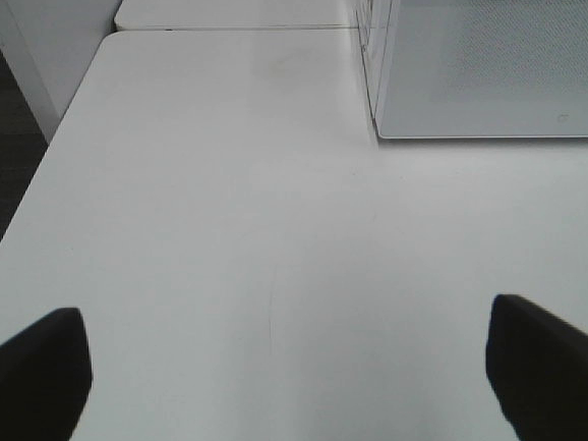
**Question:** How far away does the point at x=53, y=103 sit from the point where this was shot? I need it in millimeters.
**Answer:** 563

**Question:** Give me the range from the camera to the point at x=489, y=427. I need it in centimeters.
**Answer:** 34.9

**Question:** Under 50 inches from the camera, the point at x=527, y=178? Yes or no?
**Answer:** Yes

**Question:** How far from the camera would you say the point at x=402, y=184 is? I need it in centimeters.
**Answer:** 49.7

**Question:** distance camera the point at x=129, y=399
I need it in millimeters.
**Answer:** 363

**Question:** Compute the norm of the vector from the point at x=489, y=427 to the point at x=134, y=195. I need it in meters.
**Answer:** 0.363

